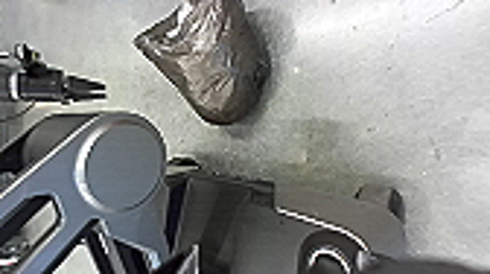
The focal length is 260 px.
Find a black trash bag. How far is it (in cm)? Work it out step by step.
Location: (202, 48)
Edges: (178, 88), (247, 25)
Size in the image = sqrt((247 - 178)^2 + (88 - 25)^2) = 93 px
Actual size ≈ 22.8 cm
Depth = focal length * actual size / size in the image = 260 * 22.8 / 93 = 63.7 cm
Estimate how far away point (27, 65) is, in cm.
54.0
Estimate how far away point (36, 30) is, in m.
1.868
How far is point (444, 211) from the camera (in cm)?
49.7
